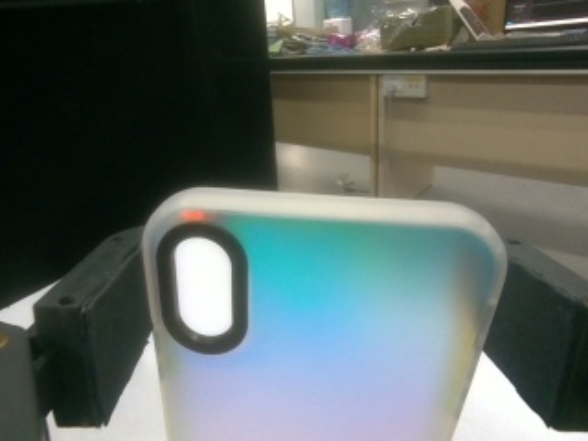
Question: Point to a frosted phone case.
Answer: [342, 331]

